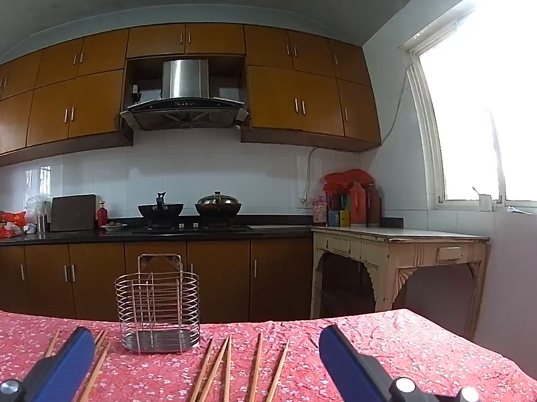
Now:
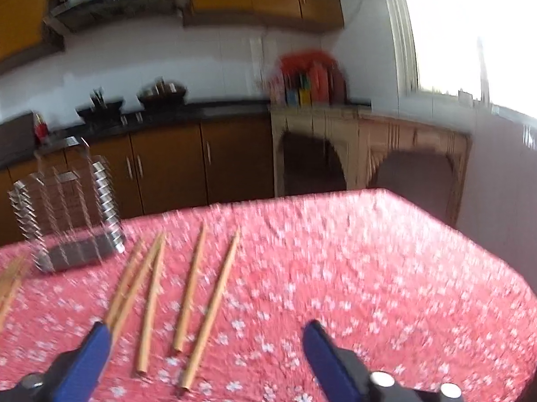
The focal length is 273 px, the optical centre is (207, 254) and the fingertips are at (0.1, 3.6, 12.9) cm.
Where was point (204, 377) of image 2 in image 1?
out of view
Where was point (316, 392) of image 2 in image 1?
out of view
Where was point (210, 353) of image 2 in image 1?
out of view
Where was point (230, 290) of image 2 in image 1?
[283, 382]
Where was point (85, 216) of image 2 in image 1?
[178, 315]
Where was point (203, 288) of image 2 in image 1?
[263, 379]
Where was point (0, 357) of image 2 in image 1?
out of view
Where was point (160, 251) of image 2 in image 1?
[228, 351]
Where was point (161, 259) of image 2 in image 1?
[229, 357]
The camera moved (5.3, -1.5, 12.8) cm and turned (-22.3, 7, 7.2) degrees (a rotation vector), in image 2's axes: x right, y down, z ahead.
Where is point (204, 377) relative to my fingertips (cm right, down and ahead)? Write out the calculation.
In image 1: out of view, so can't triangulate
Estimated depth ≈ 19.9 cm
Right of the camera ≈ -0.3 cm
Down from the camera ≈ 9.7 cm
Offset = (right, down, depth) − fingertips = (-0.3, 9.7, 19.9) − (0.1, 3.6, 12.9) = (-0.4, 6.1, 7.0) cm
Is that point where the fingertips would close? no
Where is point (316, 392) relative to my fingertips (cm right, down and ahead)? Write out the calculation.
In image 1: out of view, so can't triangulate
Estimated depth ≈ 17.4 cm
Right of the camera ≈ 8.2 cm
Down from the camera ≈ 10.4 cm
Offset = (right, down, depth) − fingertips = (8.2, 10.4, 17.4) − (0.1, 3.6, 12.9) = (8.1, 6.8, 4.5) cm
Is that point where the fingertips would close? no
